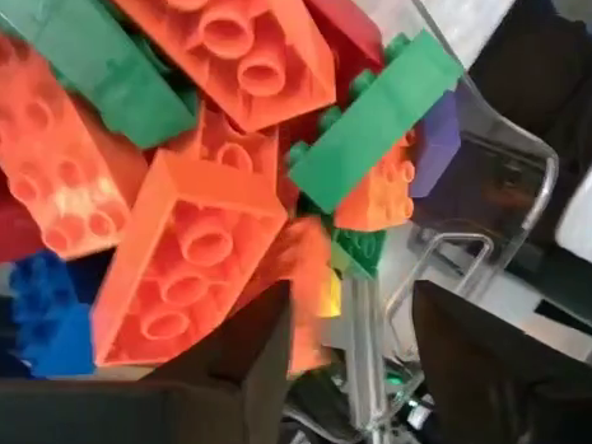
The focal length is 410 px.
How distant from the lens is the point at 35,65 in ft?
0.34

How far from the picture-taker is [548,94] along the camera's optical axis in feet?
1.92

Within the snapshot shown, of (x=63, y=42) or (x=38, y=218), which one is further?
(x=38, y=218)

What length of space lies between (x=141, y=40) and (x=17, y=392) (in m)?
0.09

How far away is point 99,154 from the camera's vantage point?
11.2 cm

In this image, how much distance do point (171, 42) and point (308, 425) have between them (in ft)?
0.80

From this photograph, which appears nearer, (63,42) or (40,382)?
(40,382)

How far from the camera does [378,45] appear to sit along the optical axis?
141mm

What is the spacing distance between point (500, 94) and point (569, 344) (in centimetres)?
74.2

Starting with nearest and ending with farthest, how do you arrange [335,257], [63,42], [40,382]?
[40,382]
[63,42]
[335,257]

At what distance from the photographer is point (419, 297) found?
9.5cm

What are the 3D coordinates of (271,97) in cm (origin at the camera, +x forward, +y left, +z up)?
(12.2, 0.7, 3.7)

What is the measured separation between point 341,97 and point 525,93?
55.2 centimetres

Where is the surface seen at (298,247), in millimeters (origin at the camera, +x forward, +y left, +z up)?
(167, -1, -10)

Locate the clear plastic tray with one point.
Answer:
(504, 134)

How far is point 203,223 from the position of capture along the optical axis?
0.339ft

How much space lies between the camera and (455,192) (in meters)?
0.22

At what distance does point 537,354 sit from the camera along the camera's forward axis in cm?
6.4
